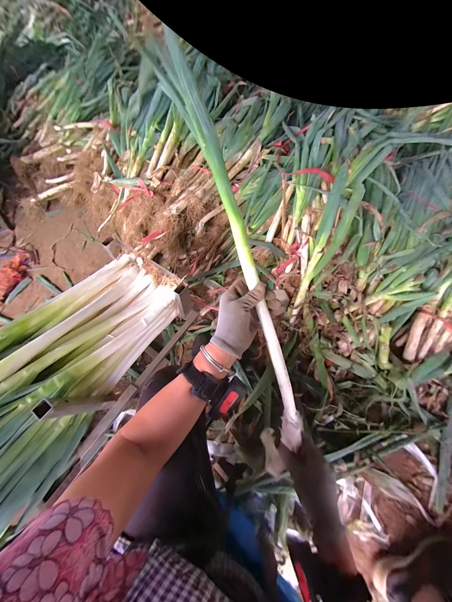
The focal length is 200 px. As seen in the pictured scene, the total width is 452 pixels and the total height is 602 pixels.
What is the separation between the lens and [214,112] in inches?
37.30

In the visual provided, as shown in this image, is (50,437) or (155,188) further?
(155,188)

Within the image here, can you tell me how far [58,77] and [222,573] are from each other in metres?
2.284

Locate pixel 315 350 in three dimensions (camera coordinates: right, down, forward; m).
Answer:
(0.307, 0.172, 0.695)

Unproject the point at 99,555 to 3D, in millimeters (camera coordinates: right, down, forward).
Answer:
(-110, 222, 176)

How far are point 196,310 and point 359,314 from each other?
607 mm

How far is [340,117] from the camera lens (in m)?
0.771

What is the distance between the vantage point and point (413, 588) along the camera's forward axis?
458mm

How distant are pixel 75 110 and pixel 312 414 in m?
1.896

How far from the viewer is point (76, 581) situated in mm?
154

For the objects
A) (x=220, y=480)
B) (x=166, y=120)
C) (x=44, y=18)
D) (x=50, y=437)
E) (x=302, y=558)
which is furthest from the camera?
(x=44, y=18)

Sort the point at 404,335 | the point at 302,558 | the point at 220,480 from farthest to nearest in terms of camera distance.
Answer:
the point at 404,335, the point at 220,480, the point at 302,558

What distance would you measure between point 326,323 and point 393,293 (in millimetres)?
234

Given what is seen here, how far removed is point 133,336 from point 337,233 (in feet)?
2.293

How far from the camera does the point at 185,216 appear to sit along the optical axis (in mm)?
795

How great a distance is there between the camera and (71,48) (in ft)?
5.298

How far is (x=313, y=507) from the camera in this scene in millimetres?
300

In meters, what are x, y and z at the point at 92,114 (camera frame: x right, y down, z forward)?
(-0.708, -0.990, 1.072)

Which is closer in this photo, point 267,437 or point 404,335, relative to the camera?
point 267,437

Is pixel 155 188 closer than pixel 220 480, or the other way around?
pixel 220 480

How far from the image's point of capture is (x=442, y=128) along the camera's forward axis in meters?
0.913

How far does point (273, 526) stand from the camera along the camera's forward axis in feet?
1.740

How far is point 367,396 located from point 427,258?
0.507 meters
